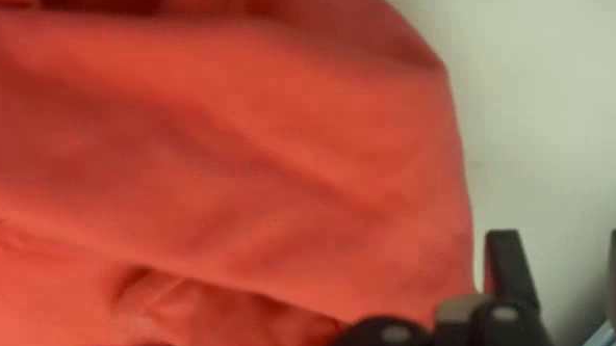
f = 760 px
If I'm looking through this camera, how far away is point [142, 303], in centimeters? roughly 28.6 cm
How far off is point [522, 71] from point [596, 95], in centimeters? roughly 3.4 cm
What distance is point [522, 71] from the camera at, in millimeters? roughly 274 mm
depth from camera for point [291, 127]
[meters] roughly 0.206 m
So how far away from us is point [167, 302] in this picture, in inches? roughly 11.2 in
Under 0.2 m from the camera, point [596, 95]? no
